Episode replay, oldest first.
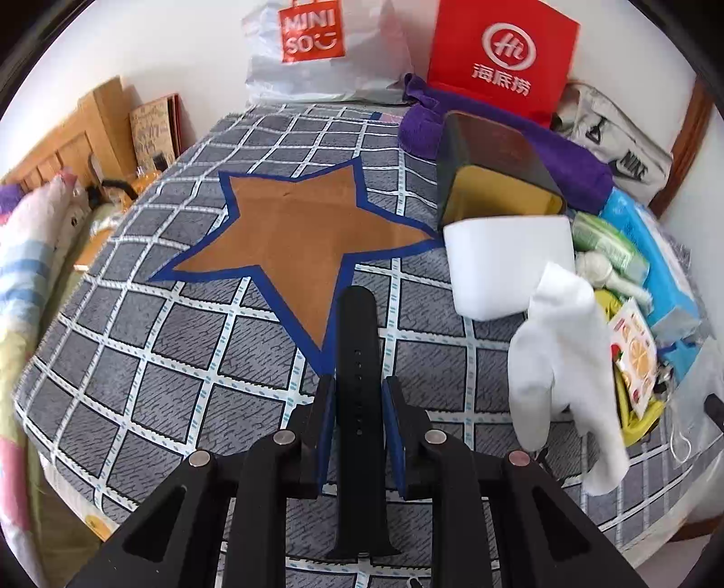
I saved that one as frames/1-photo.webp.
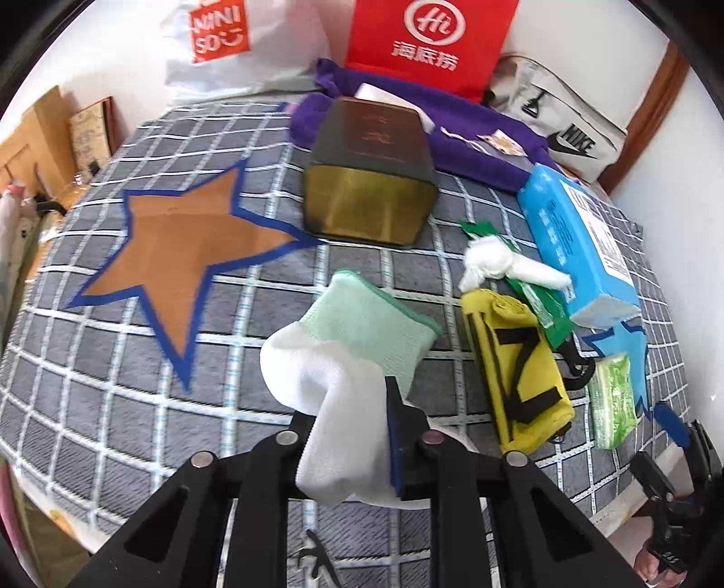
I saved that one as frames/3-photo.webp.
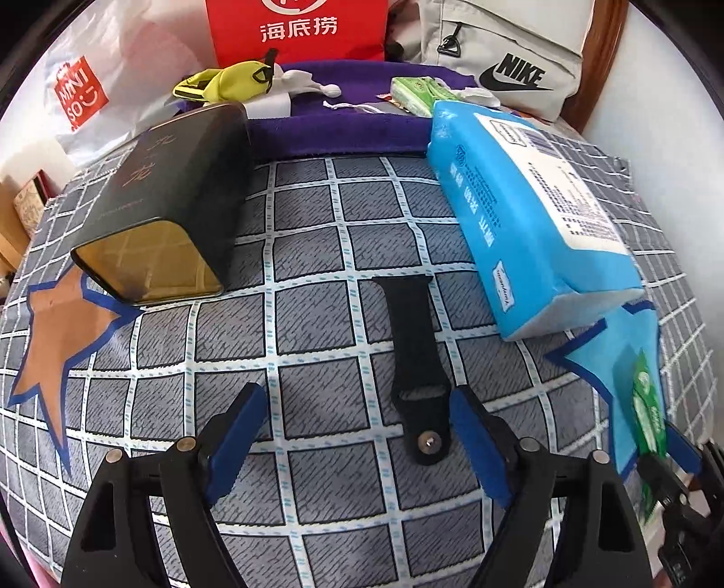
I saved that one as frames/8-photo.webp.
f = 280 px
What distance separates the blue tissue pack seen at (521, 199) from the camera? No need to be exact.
about 4 inches
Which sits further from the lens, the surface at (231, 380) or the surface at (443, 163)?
the surface at (443, 163)
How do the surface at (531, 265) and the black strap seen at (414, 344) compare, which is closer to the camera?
the surface at (531, 265)
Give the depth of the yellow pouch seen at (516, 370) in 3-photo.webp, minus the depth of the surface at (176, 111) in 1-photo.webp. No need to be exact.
-11 inches
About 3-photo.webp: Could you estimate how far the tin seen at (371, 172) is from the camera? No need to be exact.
about 5 inches
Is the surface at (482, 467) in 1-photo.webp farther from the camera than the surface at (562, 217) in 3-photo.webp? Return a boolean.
false
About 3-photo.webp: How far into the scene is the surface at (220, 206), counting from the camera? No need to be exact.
about 7 inches
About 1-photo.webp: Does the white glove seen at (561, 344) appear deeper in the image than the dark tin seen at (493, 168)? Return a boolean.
false
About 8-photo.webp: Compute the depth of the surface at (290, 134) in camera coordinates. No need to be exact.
about 7 inches
